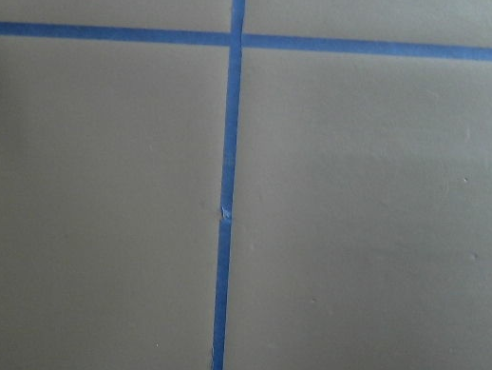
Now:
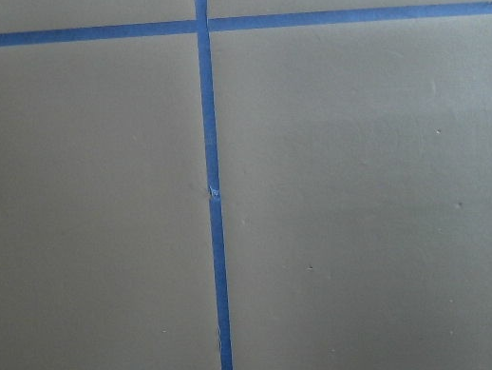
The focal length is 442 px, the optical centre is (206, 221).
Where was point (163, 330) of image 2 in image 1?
[157, 344]
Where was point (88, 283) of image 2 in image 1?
[87, 289]
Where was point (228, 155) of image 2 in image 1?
[245, 178]
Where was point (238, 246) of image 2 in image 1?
[244, 271]
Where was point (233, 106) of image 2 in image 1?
[257, 127]
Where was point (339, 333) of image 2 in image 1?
[333, 368]
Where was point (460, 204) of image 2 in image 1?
[475, 257]
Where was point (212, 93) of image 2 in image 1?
[237, 112]
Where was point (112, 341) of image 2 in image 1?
[105, 349]
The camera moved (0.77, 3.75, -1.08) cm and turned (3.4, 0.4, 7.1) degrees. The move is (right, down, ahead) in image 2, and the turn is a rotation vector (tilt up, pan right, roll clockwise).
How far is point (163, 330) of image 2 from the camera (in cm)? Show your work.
Same point in image 1: (157, 344)
Lens distortion: small
Without the rotation = (157, 344) rotated by (-3.4, -0.4, -7.1) degrees = (170, 378)
Shift in y = 378 − 330 = 48 px
Pixels from centre = 378 − 221 = 157 px
Depth = (focal length × move down − pixels from centre × move ahead) ÷ shift = (442 × 3.75 − 157 × (-1.08)) ÷ 48 = (1657.5 − (-169.56)) ÷ 48 = 1827.06 ÷ 48 = 38.1 cm
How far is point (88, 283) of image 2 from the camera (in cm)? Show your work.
Same point in image 1: (87, 289)
Lens distortion: small
Without the rotation = (87, 289) rotated by (-3.4, -0.4, -7.1) degrees = (93, 331)
Shift in y = 331 − 283 = 48 px
Pixels from centre = 331 − 221 = 110 px
Depth = (focal length × move down − pixels from centre × move ahead) ÷ shift = (442 × 3.75 − 110 × (-1.08)) ÷ 48 = (1657.5 − (-118.8)) ÷ 48 = 1776.3 ÷ 48 = 37.0 cm
